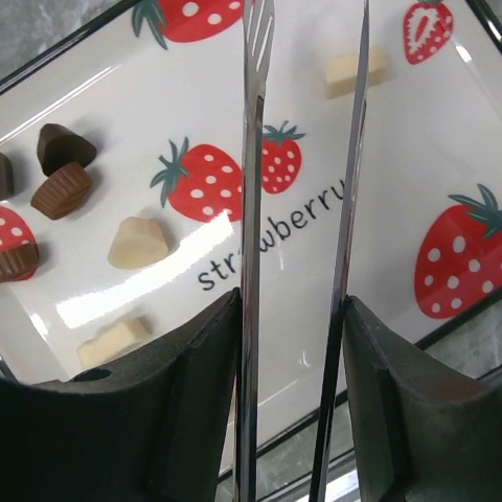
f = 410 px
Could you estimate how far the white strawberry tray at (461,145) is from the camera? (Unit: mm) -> Somewhere near 249 millimeters.
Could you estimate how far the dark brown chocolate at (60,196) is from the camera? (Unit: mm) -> Somewhere near 230 millimeters.
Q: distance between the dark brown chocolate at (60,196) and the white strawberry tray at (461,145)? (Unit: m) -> It's about 0.237 meters.
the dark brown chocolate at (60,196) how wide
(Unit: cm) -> My estimate is 2.2 centimeters.
